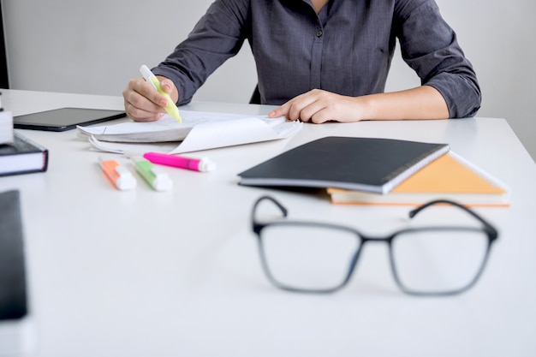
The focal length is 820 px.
Input: Measure the black hardcover notebook at column 344, row 163 for me, longest side.
Output: Around 7.2 inches, longest side.
Input: Okay, and how long is the eyeglasses?
Output: Somewhere around 6.2 inches.
Input: What's the range from the camera to the orange notebook at column 437, row 186?
Output: Depth: 26.2 inches.
